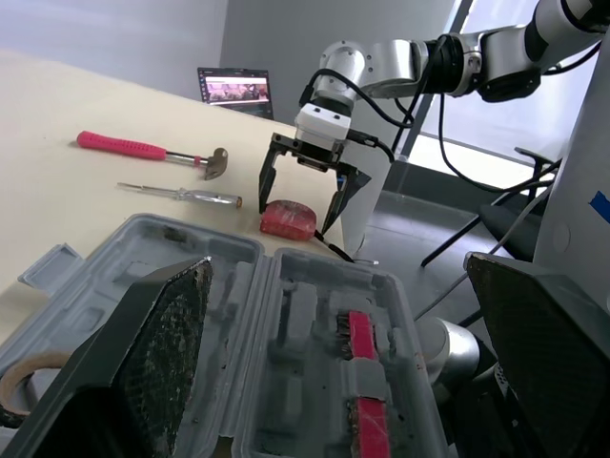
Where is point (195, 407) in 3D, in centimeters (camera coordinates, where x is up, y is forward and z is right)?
(-9.2, 19.5, -5.9)

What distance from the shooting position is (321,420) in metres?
0.21

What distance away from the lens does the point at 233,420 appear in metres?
0.19

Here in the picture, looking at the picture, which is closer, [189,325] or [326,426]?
[189,325]

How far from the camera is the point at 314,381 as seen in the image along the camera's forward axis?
231mm

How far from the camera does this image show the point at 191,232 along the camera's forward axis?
1.043 ft

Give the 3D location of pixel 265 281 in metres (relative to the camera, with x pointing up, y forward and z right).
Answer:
(-0.038, 0.287, -0.033)

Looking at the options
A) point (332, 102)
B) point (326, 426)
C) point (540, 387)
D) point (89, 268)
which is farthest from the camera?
point (332, 102)

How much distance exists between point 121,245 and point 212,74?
774 millimetres

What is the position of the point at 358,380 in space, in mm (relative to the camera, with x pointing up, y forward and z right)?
(-91, 229, 31)

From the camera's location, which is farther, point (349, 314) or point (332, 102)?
point (332, 102)

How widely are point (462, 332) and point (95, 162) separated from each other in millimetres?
445

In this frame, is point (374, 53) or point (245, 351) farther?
point (374, 53)

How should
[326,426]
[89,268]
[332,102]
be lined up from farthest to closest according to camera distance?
[332,102] > [89,268] > [326,426]

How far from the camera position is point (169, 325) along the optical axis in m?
0.07

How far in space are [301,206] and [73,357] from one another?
361 millimetres

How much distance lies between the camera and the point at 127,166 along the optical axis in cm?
42.4

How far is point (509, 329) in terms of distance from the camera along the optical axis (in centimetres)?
8.2

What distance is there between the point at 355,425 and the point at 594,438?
166 mm

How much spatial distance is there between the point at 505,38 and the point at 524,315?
0.39 metres

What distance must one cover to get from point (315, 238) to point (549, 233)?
212 millimetres

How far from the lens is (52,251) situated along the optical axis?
0.807 feet

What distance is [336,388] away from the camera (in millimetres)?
230
